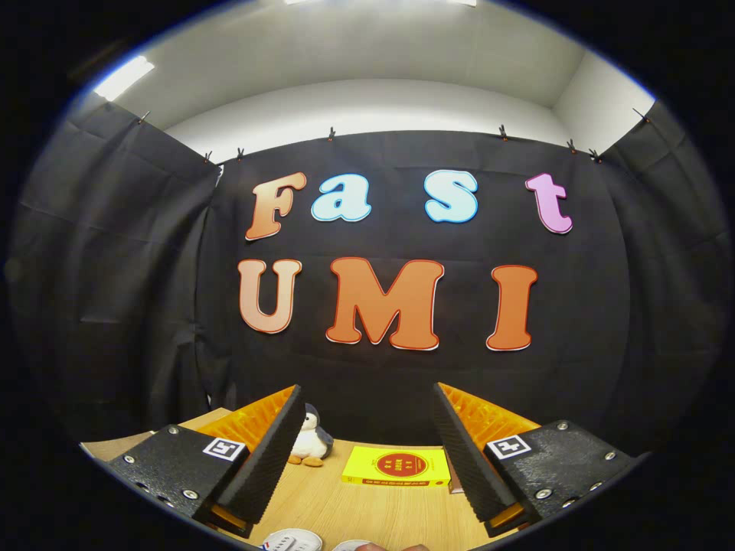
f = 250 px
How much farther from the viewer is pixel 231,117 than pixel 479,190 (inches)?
Roughly 19.6 inches
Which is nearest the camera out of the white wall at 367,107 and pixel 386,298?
Pixel 386,298
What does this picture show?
It shows a gripper's two fingers reaching over a wooden table in front of a black curtain decorated with big cut-out letters.
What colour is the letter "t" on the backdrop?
The letter "t" is pinkish purple.
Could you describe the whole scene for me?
A fisheye view looks past two black and orange gripper fingers towards a light wooden table holding a penguin plush, a yellow box and a few partly visible items at the bottom edge. Behind the table, black cloth hangs with large colourful letters reading "Fast UMI". A white wall and ceiling with lights show above the cloth.
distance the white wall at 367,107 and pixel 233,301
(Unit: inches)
Roughly 50.3 inches
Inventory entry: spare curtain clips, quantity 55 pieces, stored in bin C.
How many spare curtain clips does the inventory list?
55 pieces
